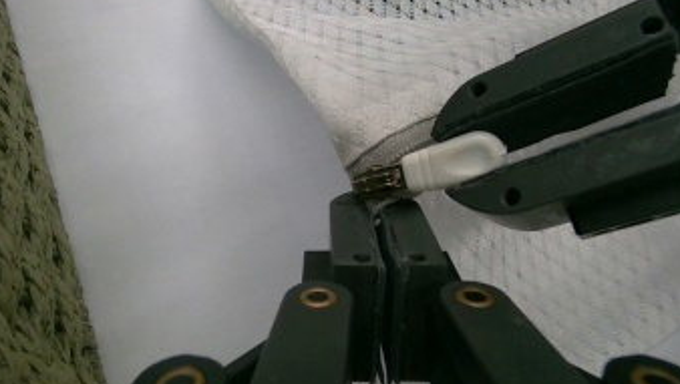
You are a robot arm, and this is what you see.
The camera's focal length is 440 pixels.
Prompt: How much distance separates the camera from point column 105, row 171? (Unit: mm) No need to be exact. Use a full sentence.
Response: From where the picture was taken, point column 105, row 171 is about 167 mm away.

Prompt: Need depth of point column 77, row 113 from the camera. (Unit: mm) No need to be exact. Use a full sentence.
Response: The distance between the lens and point column 77, row 113 is 185 mm.

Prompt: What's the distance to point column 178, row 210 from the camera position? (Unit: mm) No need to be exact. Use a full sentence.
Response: The estimated depth of point column 178, row 210 from the camera is 160 mm.

